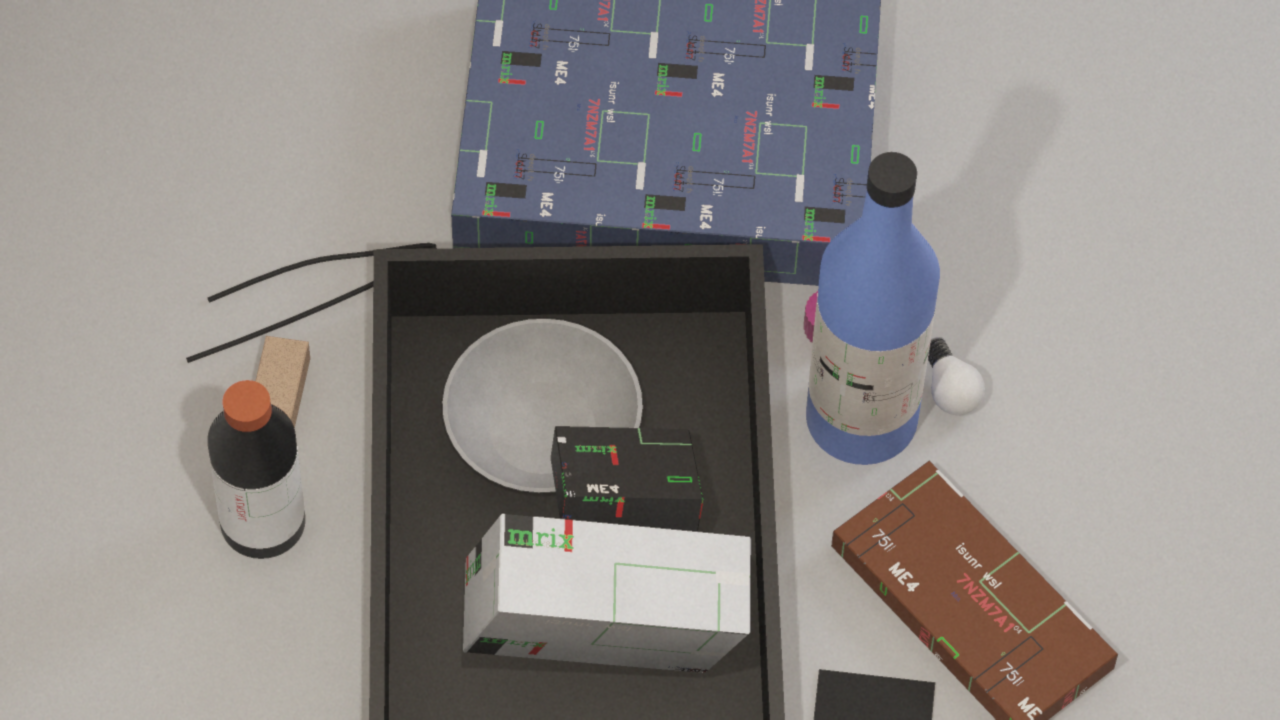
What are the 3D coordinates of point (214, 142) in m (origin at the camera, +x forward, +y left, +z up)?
(2.846, 0.298, 0.152)

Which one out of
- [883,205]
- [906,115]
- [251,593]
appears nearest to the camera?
[883,205]

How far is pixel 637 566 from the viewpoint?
99.38 inches

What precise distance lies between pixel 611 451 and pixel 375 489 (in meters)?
0.154

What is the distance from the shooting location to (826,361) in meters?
2.636

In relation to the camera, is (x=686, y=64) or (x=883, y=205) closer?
(x=883, y=205)

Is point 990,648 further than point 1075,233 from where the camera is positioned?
No

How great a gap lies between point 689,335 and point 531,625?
0.325 metres

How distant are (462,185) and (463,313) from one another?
0.286 feet

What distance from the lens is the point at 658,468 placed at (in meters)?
2.619

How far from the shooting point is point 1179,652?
2.657 meters

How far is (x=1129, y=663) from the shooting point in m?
2.652

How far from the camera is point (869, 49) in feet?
9.271

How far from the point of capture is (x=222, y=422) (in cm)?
257.8

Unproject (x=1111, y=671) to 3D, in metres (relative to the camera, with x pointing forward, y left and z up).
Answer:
(2.649, -0.307, -0.203)

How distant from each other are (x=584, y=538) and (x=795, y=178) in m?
0.370

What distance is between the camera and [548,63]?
2.816 metres

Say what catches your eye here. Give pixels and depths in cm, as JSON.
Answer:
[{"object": "bulb", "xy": [953, 380], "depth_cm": 271.8}]
